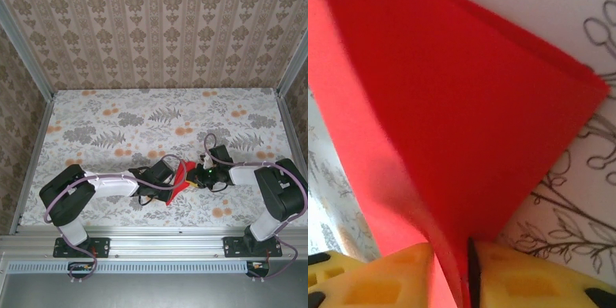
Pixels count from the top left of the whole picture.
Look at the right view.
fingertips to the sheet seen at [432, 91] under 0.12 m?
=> yes
